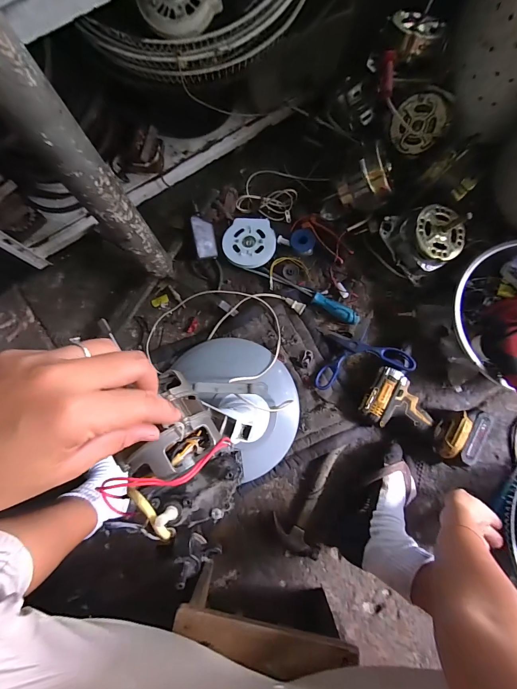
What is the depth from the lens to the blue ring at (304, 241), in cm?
72.2
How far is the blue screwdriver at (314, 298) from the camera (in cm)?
69.8
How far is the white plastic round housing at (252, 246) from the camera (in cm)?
72.2
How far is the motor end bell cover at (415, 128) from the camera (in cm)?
68.6
